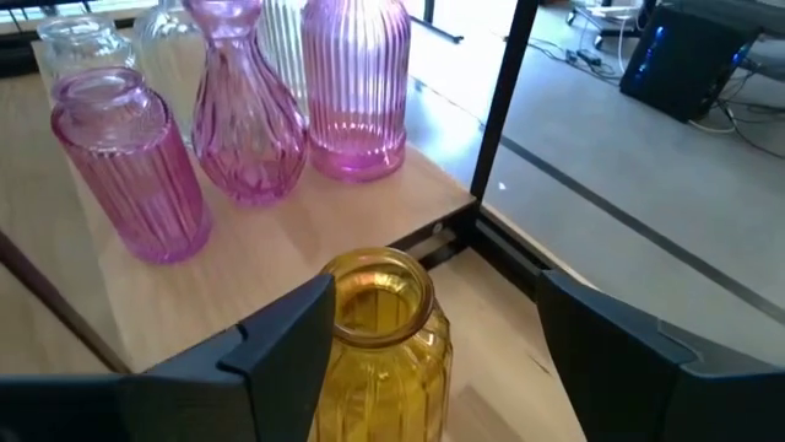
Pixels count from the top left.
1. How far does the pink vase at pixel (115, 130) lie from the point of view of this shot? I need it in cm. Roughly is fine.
It's 16 centimeters away.
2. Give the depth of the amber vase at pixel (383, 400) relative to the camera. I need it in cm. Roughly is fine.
I'd estimate 12 centimeters.
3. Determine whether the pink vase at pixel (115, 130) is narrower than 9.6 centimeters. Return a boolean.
true
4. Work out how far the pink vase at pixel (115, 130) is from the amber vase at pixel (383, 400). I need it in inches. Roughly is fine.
Best guess: 6 inches.
